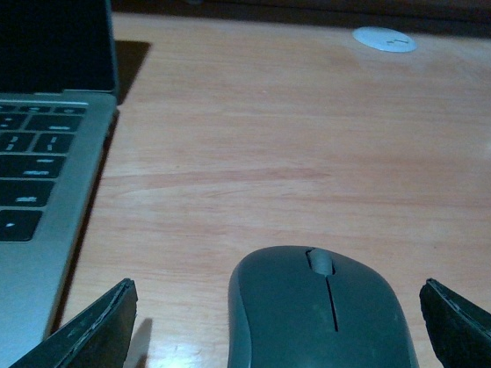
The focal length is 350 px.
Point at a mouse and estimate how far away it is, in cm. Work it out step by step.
Pixel: (321, 339)
Endpoints: (229, 333), (409, 333)
Size in the image = 409 - 229 = 180 px
Real size ≈ 5.0 cm
Distance = focal length · real size / size in the image = 350 · 5.0 / 180 = 9.7 cm
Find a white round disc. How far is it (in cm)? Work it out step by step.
Pixel: (384, 39)
Endpoints: (352, 34), (415, 44)
Size in the image = √((415 - 352)² + (44 - 34)²) = 64 px
Real size ≈ 6.8 cm
Distance = focal length · real size / size in the image = 350 · 6.8 / 64 = 37.2 cm
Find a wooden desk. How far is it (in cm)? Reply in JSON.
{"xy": [318, 158], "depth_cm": 21.1}
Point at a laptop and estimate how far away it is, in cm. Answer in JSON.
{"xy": [18, 176], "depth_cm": 15.7}
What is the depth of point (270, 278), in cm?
10.9
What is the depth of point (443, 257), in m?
0.161
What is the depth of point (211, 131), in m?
0.220
